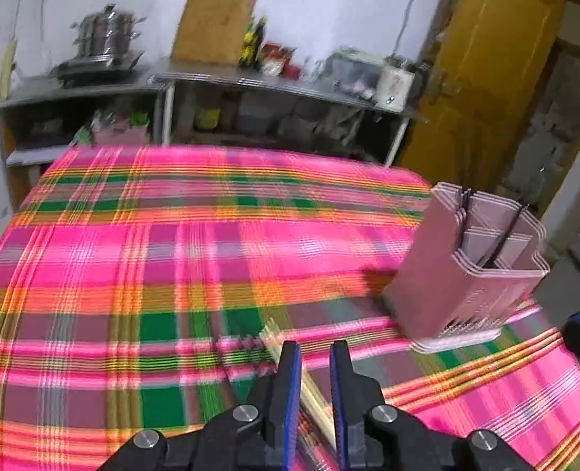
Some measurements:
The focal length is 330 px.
[INFO] lens-to-point (290, 258) distance (inches): 15
[INFO] point (122, 382)/point (485, 67) farther from lens: point (485, 67)
[INFO] point (266, 287) depth value (inches): 13
[INFO] depth of point (351, 327) (inches): 12
[INFO] measured depth of point (527, 150) (inches): 115
